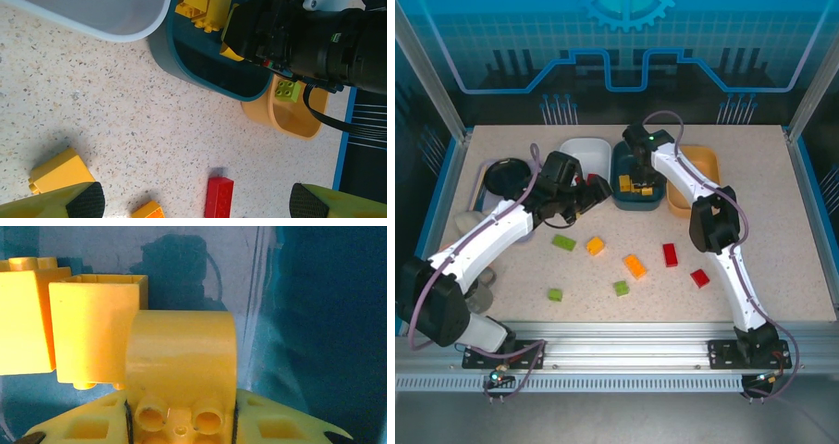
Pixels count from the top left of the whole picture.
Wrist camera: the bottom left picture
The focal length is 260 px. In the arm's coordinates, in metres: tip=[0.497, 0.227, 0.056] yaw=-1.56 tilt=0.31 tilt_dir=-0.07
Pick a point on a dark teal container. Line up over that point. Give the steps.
Dark teal container: at (321, 280)
Going straight down, the gripper lands at: (182, 404)
Error right in the image ≈ 0.052 m
Error up in the image ≈ 0.043 m
Image right, in the arm's axes = (cos(yaw), sin(yaw)) = (cos(-1.56), sin(-1.56)) = (0.011, -1.000)
Image up, in the arm's axes = (-sin(yaw), cos(yaw)) = (1.000, 0.011)
Move = error right * image right + error up * image up = 0.052 * (0.011, -1.000) + 0.043 * (1.000, 0.011) = (0.044, -0.052) m
Goal = tip + move = (0.497, 0.227) + (0.044, -0.052) = (0.541, 0.175) m
Length of the move = sqrt(0.044^2 + (-0.052)^2) = 0.068 m
Lined up before moving (within 0.02 m)? 0.068 >= 0.02, so no
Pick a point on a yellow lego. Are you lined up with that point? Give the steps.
Yellow lego: at (181, 366)
Going straight down, the gripper lands at: (182, 404)
Error right in the image ≈ -0.001 m
Error up in the image ≈ 0.022 m
Image right, in the arm's axes = (cos(yaw), sin(yaw)) = (cos(-1.56), sin(-1.56)) = (0.011, -1.000)
Image up, in the arm's axes = (-sin(yaw), cos(yaw)) = (1.000, 0.011)
Move = error right * image right + error up * image up = -0.001 * (0.011, -1.000) + 0.022 * (1.000, 0.011) = (0.022, 0.001) m
Goal = tip + move = (0.497, 0.227) + (0.022, 0.001) = (0.519, 0.228) m
Length of the move = sqrt(0.022^2 + 0.001^2) = 0.022 m
Lined up (within 0.02 m)? 0.022 >= 0.02, so no
